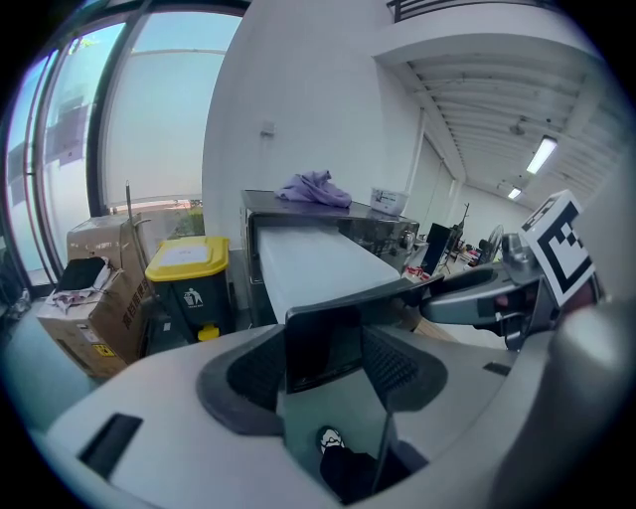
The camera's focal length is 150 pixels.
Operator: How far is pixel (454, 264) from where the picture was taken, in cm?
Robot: 378.9
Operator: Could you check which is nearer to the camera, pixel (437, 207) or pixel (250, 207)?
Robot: pixel (250, 207)
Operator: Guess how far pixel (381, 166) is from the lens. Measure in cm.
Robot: 145.6
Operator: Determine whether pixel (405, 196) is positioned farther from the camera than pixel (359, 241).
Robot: yes
